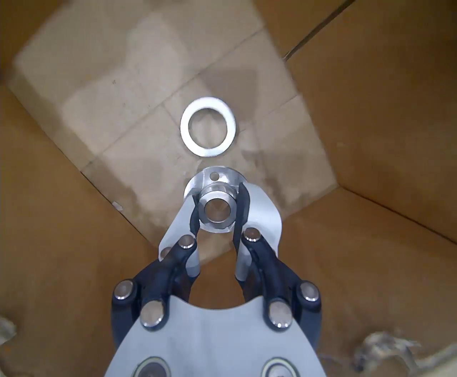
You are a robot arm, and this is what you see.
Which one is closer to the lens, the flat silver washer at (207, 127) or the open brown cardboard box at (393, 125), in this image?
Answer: open brown cardboard box
